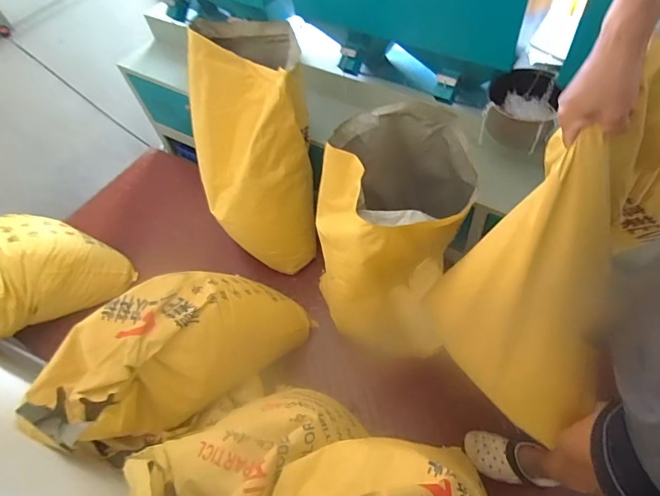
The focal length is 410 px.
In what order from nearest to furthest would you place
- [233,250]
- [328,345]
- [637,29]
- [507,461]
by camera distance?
1. [637,29]
2. [507,461]
3. [328,345]
4. [233,250]

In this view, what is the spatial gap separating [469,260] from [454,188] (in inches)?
17.89

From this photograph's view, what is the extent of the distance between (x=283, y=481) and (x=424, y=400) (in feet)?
1.980

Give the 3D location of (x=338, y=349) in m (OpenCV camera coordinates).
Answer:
(0.030, 0.316, 1.269)

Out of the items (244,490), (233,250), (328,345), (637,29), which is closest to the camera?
(637,29)

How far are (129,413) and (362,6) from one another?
44.15 inches

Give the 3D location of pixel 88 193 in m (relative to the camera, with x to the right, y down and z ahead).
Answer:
(-1.023, -0.234, 1.857)

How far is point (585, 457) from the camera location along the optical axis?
0.593 metres

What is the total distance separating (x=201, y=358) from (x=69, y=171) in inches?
50.22

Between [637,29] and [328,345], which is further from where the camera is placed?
[328,345]

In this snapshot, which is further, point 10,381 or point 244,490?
point 10,381

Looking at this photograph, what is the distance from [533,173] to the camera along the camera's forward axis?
97.3 centimetres

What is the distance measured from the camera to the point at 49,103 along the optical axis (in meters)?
1.651

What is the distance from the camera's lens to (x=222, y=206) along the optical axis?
1.206 m

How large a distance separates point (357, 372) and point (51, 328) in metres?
1.039

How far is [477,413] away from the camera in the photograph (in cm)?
112.7

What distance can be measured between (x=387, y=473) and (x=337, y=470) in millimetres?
86

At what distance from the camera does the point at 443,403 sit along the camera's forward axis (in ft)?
3.818

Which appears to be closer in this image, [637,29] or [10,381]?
[637,29]

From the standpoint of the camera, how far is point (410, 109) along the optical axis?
0.903 meters

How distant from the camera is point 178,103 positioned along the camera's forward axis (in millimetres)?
1605

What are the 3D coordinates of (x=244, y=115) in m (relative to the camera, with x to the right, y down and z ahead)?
(-0.231, -0.364, 1.161)

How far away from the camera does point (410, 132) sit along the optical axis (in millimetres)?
937
